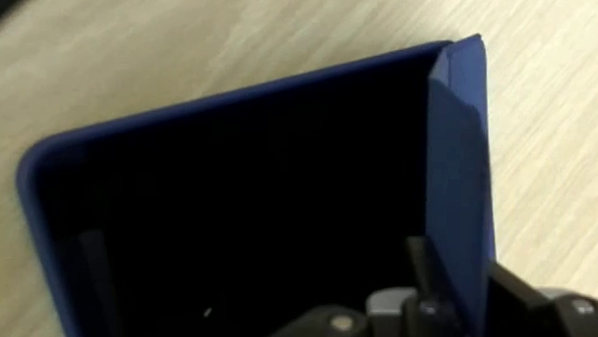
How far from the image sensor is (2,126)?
195 millimetres

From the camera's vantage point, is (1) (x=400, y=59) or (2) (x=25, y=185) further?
(1) (x=400, y=59)

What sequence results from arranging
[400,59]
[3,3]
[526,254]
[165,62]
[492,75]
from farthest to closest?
[526,254] > [492,75] > [400,59] > [165,62] > [3,3]

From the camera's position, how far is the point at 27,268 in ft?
0.67

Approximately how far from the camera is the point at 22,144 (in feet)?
0.65

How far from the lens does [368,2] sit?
0.27m

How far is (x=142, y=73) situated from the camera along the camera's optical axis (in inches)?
8.50

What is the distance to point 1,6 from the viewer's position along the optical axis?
0.627ft

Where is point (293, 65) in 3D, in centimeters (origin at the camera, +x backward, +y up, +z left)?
(-25.1, 4.0, 0.2)

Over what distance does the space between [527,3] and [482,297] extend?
24.4 cm

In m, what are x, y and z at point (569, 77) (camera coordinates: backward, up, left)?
(-0.359, 0.052, -0.155)

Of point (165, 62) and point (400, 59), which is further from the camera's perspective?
point (400, 59)

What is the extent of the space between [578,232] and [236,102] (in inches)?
10.12

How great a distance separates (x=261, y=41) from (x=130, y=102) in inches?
2.19

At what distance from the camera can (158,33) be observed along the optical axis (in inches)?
8.57

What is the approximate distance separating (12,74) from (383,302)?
5.15 inches

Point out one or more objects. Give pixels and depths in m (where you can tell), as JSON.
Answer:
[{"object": "cover", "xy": [457, 165]}, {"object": "tablet", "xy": [253, 183], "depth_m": 0.238}]

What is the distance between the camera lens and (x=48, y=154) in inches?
7.89
